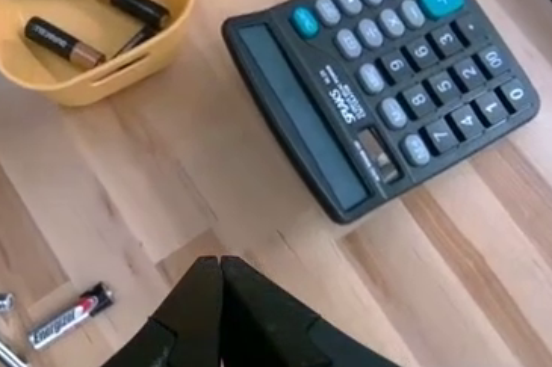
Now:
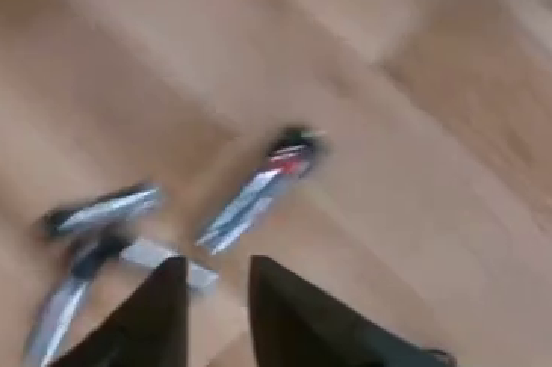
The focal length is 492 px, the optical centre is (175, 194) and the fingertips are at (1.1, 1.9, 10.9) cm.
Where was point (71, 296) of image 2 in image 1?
out of view
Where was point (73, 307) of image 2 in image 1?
out of view
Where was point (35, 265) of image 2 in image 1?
out of view
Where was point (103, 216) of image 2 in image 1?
out of view
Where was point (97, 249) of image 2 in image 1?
out of view
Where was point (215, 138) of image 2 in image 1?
[55, 279]
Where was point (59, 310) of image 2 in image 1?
out of view
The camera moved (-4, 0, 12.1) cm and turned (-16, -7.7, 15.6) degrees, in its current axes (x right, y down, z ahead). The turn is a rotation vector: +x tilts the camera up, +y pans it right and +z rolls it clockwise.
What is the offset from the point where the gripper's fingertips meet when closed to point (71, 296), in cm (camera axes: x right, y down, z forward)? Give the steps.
Match in image 1: out of view, so can't triangulate
Estimated depth ≈ 18.1 cm
Right of the camera = (x - centre x) × depth / focal length = (71 - 175) × 18.1 / 492 = -3.8 cm
Down from the camera = (y - centre y) × depth / focal length = (296 - 194) × 18.1 / 492 = 3.8 cm
From the fingertips = (right, down, depth) - fingertips = (-3.8, 3.8, 18.1) - (1.1, 1.9, 10.9) = (-4.9, 1.9, 7.2) cm
Between the fingers? no
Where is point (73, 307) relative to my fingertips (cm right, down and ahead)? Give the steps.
Match in image 1: out of view, so can't triangulate
Estimated depth ≈ 18.2 cm
Right of the camera = (x - centre x) × depth / focal length = (73 - 175) × 18.2 / 492 = -3.8 cm
Down from the camera = (y - centre y) × depth / focal length = (307 - 194) × 18.2 / 492 = 4.2 cm
From the fingertips = (right, down, depth) - fingertips = (-3.8, 4.2, 18.2) - (1.1, 1.9, 10.9) = (-4.9, 2.3, 7.3) cm
Between the fingers? no
